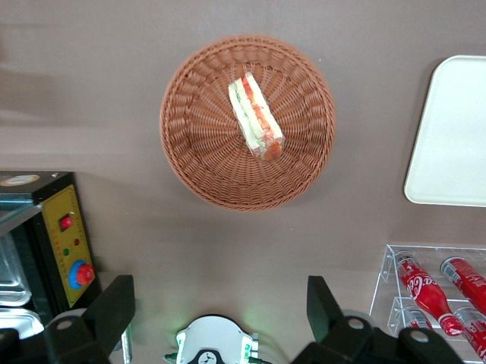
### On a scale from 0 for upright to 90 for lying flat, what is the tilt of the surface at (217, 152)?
Around 87 degrees

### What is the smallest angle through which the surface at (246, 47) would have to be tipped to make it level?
Around 58 degrees

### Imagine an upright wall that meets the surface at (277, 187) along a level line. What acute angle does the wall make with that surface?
Around 36 degrees

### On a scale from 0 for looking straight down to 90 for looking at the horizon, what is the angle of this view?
Around 21 degrees

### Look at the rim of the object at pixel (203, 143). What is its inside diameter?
Around 27.3 centimetres

